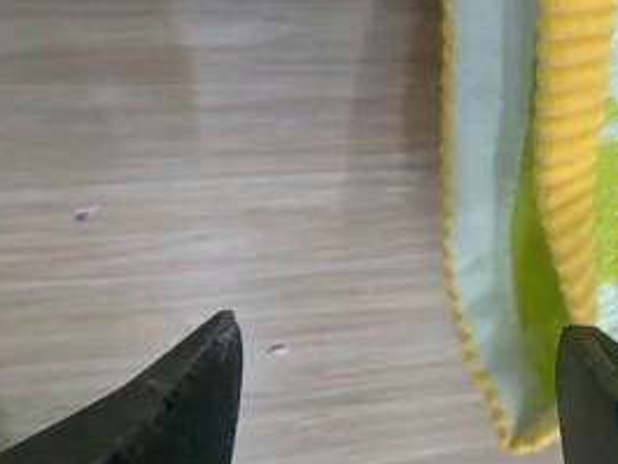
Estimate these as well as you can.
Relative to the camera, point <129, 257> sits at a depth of 19.1cm.
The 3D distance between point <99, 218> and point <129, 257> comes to 1.2cm.
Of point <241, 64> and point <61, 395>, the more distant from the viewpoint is point <61, 395>.
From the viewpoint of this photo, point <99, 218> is 18.3cm away.
